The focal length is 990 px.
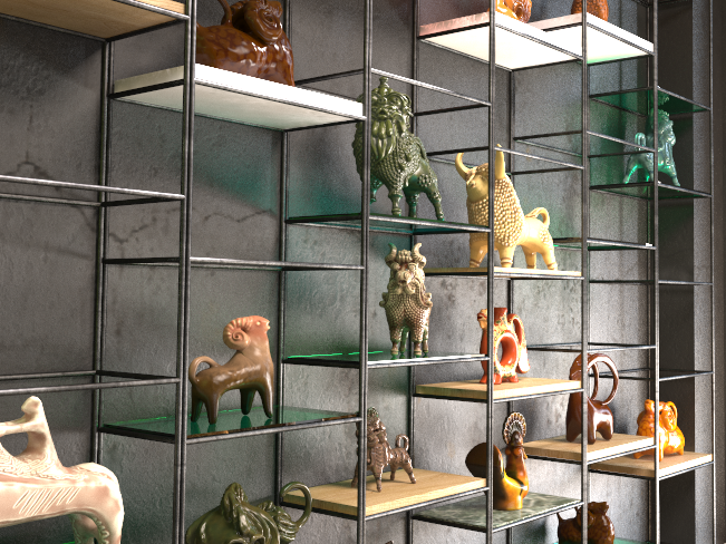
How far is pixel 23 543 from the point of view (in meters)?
1.90

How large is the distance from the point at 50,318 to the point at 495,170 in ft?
4.22

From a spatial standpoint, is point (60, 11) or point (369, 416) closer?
point (60, 11)

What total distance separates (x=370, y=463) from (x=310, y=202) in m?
0.66

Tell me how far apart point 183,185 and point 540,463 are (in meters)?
1.87

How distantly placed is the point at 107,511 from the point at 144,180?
70 centimetres

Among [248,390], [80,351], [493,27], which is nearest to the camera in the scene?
[80,351]

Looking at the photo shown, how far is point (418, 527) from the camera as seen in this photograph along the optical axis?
9.12 ft

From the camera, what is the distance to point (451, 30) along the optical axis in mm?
2701

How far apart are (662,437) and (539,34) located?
1.58 metres

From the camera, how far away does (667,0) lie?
384 cm

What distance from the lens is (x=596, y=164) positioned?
3573 mm

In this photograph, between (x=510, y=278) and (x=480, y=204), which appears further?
(x=510, y=278)

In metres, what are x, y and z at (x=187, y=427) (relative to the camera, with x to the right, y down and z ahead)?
(-0.34, 0.30, 1.97)

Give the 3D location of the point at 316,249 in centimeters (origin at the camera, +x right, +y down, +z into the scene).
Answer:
(-12, -6, 248)

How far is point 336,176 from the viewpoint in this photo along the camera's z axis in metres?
2.54

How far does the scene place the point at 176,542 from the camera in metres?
1.83

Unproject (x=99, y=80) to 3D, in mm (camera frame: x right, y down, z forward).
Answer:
(-533, -389, 2026)

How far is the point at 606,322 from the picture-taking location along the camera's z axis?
142 inches

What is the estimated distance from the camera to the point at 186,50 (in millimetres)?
1849

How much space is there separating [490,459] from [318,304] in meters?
0.61

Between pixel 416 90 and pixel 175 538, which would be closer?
pixel 175 538

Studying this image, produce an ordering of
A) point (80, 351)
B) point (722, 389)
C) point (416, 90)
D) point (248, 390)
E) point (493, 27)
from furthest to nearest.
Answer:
point (722, 389) → point (416, 90) → point (493, 27) → point (248, 390) → point (80, 351)
